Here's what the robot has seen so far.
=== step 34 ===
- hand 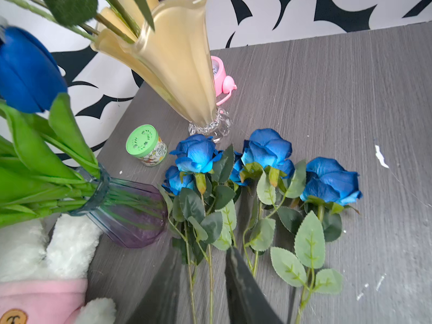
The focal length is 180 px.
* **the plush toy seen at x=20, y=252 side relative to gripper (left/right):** Left
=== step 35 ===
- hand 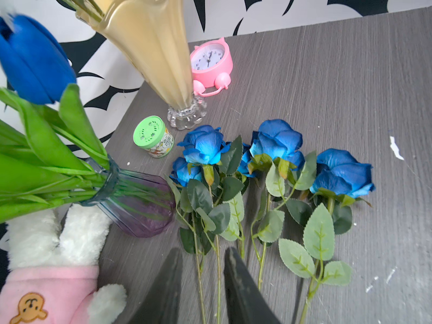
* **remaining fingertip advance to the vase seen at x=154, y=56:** 23.4 centimeters
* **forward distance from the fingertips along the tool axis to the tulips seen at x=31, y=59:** 4.2 centimeters
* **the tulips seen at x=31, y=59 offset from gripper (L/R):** Left by 8.7 centimeters
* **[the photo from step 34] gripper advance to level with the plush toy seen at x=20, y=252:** 11.4 centimeters
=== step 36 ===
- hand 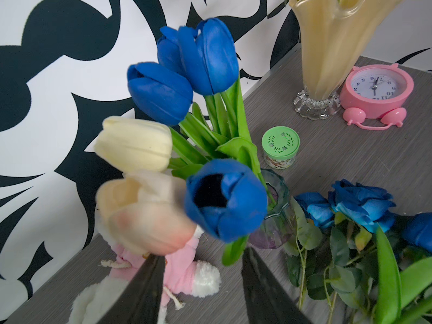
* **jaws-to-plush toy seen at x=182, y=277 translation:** Left by 2.7 centimeters, down by 19.9 centimeters and forward by 11.0 centimeters
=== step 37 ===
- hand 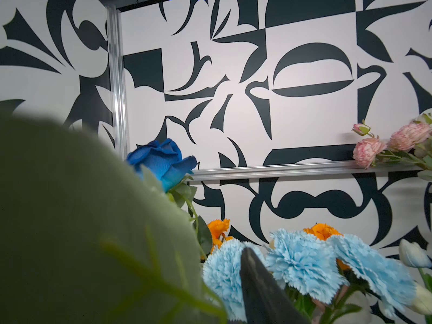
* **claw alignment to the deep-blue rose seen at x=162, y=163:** Left by 3.1 centimeters and up by 1.3 centimeters
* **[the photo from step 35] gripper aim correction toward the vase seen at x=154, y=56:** Left by 6.6 centimeters and up by 9.1 centimeters
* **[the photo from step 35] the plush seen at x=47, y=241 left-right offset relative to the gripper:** Left by 23.9 centimeters
